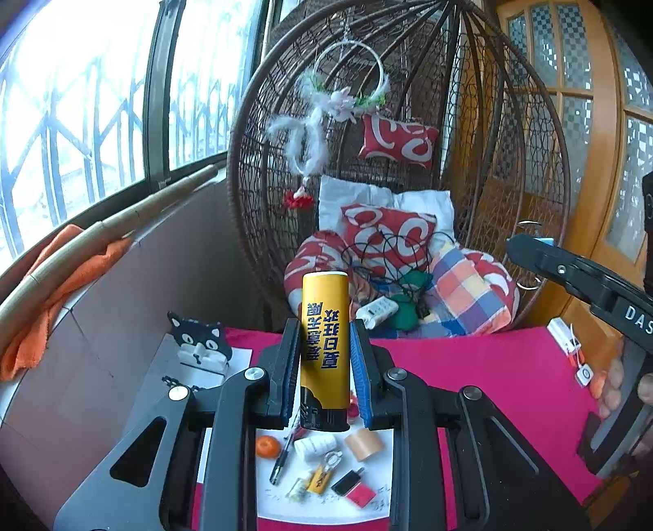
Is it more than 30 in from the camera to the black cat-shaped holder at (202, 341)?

no

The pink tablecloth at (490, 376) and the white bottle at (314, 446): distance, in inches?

17

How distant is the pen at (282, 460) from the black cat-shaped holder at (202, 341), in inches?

10

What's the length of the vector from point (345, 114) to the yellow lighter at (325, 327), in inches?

23

